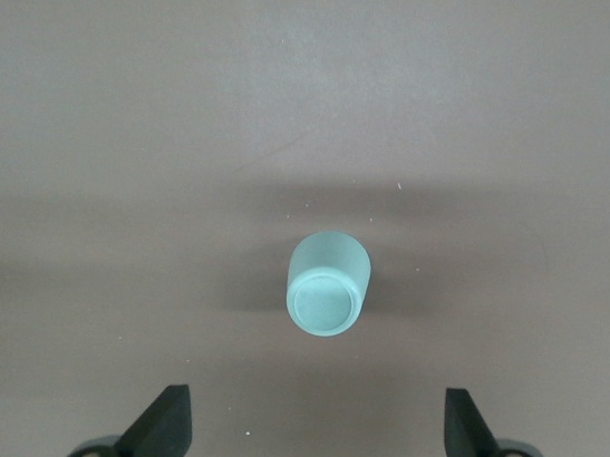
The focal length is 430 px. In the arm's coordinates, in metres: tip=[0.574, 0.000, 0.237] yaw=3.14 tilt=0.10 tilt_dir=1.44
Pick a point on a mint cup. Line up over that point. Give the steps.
Mint cup: at (327, 283)
Going straight down, the gripper lands at: (336, 276)
Offset right in the image ≈ -0.007 m
Offset up in the image ≈ -0.006 m
Image right, in the arm's axes = (cos(yaw), sin(yaw)) = (cos(3.14), sin(3.14)) = (-1.000, 0.002)
Image up, in the arm's axes = (-sin(yaw), cos(yaw)) = (-0.002, -1.000)
Move = offset right × image right + offset up × image up = -0.007 × (-1.000, 0.002) + (-0.006) × (-0.002, -1.000) = (0.007, 0.006) m
Target = tip + move = (0.574, 0.000) + (0.007, 0.006) = (0.581, 0.006) m
Length of the move = √(0.007² + 0.006²) = 0.009 m
Already lined up (within 0.02 m)? 0.009 < 0.02, so yes
